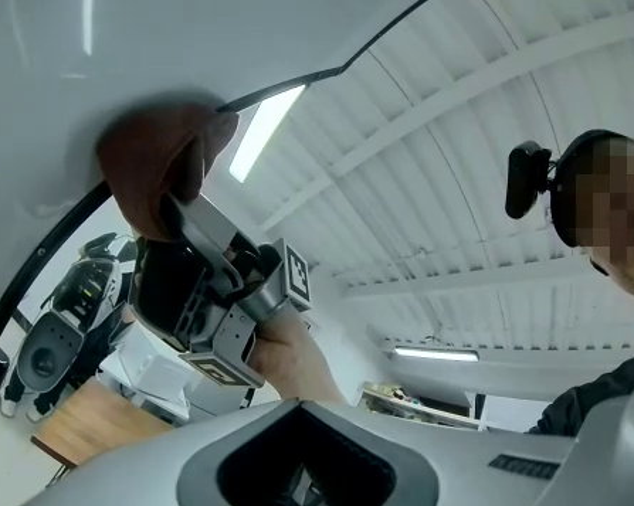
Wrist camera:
(1) How far away does the surface at (229, 270) sit from the point where this was shot?
Solution: 0.16 m
(2) How far away does the surface at (363, 257) sit from the point where this was shot?
Solution: 2.47 m
(3) How far away does the surface at (379, 187) sit from the point where this was shot?
Solution: 1.76 m
(4) How far away does the surface at (419, 158) sit from the point where this was shot?
Solution: 1.42 m
(5) How far away does the surface at (377, 298) sit from the point where this was shot?
Solution: 2.63 m
(6) How far away does the surface at (375, 281) sit from the point where this was shot?
Solution: 2.70 m
